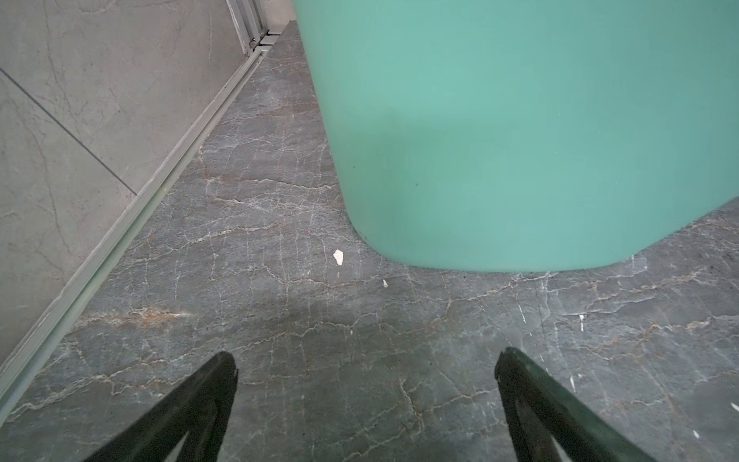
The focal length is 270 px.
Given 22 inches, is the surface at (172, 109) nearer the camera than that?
Yes
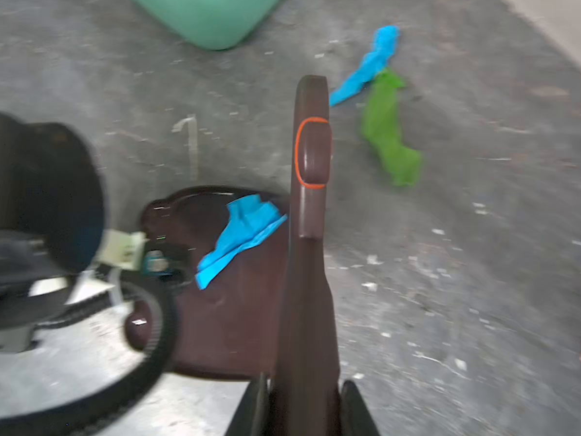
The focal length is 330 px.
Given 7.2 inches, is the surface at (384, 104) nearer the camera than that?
No
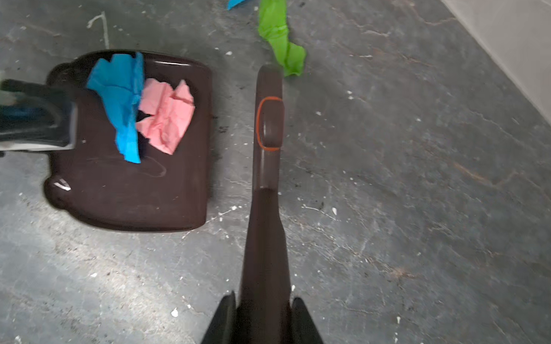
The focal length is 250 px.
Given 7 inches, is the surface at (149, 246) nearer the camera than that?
No
